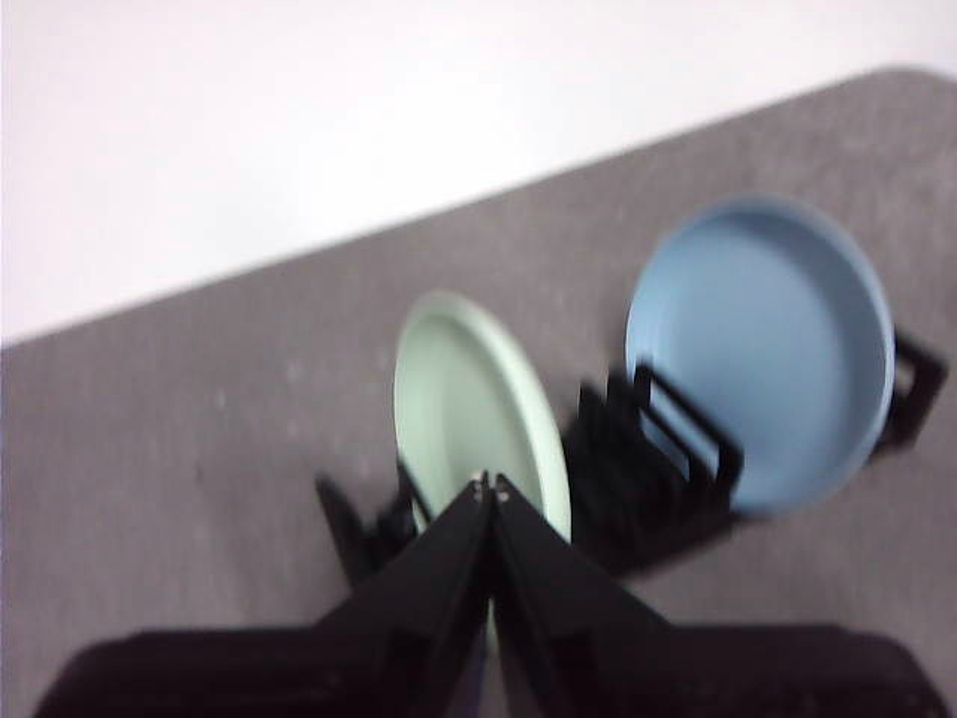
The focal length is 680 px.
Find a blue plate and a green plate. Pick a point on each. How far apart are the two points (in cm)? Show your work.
Blue plate: pixel (758, 305), depth ≈ 45.4 cm
Green plate: pixel (473, 412), depth ≈ 41.2 cm
Difference in the image plane ≈ 20.1 cm
Depth difference = 45.4 - 41.2 = 4.2 cm
Straight-line distance = √(difference in the image plane² + depth difference²) = √(20.1² + 4.2²) = 20.5 cm
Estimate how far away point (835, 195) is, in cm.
75.6
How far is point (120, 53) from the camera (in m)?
0.61
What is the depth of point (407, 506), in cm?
46.4
